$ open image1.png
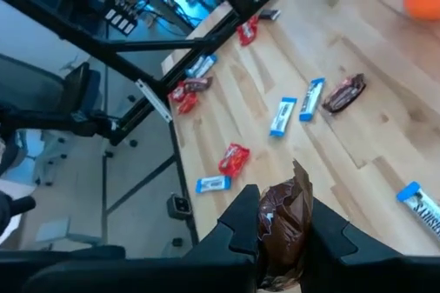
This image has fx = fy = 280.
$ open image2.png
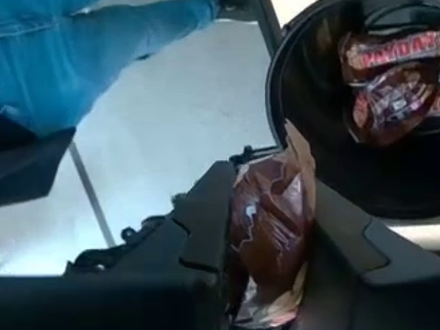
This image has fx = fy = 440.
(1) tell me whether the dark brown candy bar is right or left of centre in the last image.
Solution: right
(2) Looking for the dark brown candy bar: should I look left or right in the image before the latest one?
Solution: right
